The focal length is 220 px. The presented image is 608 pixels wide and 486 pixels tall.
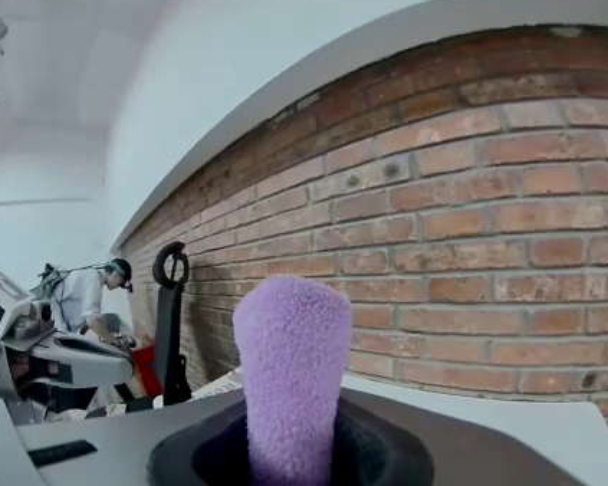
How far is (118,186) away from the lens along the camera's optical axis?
142.8 centimetres

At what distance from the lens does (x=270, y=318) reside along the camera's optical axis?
6.6 cm

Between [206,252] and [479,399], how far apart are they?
97.0 cm

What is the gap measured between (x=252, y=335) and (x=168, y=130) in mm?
971

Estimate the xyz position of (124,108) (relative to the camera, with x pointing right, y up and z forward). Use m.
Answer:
(-1.481, 1.201, 1.395)

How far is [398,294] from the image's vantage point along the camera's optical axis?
0.408 meters

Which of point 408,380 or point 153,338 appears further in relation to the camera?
point 153,338

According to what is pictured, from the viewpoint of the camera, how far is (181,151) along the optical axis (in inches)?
26.09

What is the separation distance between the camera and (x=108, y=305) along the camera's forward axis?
2.035 meters

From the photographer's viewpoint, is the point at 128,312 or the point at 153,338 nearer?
the point at 153,338

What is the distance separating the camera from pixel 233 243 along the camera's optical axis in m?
0.729

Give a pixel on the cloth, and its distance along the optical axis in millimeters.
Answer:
[291,371], 60 millimeters

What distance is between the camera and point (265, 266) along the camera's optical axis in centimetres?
63.5

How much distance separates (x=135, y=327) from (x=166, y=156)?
92.72 inches

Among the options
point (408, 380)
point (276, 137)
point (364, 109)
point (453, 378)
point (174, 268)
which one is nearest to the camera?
point (453, 378)

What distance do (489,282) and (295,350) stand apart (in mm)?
411

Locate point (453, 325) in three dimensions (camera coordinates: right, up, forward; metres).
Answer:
(0.283, -0.146, 0.342)

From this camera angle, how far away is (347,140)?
0.474 meters
